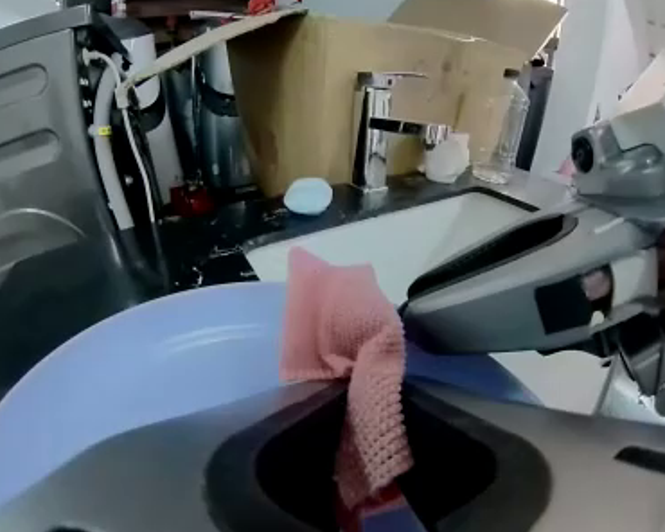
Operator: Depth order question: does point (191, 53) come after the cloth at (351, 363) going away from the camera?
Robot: Yes.
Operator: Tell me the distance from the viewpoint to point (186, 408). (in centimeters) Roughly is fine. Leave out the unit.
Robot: 13
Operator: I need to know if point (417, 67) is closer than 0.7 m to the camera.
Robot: Yes.
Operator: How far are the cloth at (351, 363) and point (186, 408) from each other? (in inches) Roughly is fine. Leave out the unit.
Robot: 4
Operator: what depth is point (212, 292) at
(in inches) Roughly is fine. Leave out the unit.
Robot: 6
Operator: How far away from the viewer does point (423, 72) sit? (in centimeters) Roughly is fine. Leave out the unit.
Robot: 36
